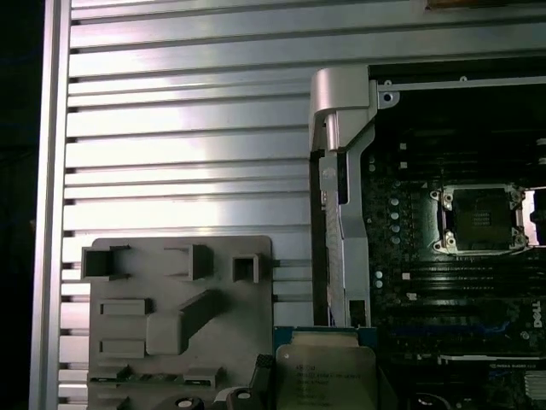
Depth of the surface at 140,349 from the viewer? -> 38.1 centimetres
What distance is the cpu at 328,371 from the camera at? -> 14.1 centimetres
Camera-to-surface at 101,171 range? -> 41.9 centimetres
